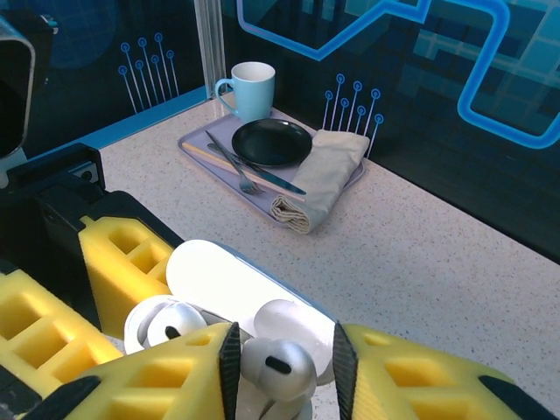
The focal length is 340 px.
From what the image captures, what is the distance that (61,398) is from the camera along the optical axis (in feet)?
0.18

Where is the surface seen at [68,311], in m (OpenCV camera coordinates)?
(-0.061, 0.028, 0.097)

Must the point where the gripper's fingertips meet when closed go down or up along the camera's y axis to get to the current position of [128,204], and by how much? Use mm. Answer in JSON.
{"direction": "up", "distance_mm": 38}

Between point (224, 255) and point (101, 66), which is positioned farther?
point (101, 66)

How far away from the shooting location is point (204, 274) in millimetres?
103

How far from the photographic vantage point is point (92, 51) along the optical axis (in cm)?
61.7

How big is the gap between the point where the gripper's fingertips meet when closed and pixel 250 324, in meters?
0.01

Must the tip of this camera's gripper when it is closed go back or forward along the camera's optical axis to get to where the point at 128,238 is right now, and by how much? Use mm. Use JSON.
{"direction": "forward", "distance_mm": 30}

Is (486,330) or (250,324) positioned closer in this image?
(250,324)

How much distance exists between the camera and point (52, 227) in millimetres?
121

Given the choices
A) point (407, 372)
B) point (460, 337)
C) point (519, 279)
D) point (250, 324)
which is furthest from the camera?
point (519, 279)

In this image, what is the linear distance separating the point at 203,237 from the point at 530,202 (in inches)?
19.04

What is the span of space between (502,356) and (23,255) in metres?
0.48

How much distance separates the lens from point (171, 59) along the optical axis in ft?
2.44

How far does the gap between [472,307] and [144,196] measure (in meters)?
0.52

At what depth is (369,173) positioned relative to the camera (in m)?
0.63

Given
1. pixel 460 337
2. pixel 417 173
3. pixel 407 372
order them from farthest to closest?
pixel 417 173 > pixel 460 337 > pixel 407 372

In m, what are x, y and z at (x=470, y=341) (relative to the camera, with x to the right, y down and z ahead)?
(0.233, 0.158, 0.419)

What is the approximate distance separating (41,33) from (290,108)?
67.2cm

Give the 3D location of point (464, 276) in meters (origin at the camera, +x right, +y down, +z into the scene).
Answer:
(0.260, 0.089, 0.483)

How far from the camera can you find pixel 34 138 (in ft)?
2.04

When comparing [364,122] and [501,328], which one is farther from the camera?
[364,122]

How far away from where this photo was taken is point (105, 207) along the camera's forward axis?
0.12 meters

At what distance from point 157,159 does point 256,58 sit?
310 mm

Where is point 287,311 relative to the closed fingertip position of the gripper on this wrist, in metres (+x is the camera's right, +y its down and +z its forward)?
(0.000, -0.007, 0.003)

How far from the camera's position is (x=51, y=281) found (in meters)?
0.14

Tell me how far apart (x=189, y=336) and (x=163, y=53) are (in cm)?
77.3
